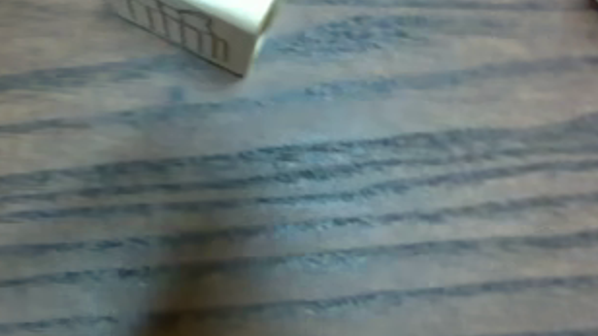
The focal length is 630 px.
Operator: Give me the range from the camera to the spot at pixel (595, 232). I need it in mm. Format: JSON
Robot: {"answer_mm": 137}
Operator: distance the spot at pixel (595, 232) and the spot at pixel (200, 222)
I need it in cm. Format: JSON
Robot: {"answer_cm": 7.9}
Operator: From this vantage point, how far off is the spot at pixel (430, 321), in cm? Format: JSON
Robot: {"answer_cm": 13.0}
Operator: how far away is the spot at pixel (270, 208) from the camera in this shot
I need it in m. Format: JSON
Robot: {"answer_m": 0.128}
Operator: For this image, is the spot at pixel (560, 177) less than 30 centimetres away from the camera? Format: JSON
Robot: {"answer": true}
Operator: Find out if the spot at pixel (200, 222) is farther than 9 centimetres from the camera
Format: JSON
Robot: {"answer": true}
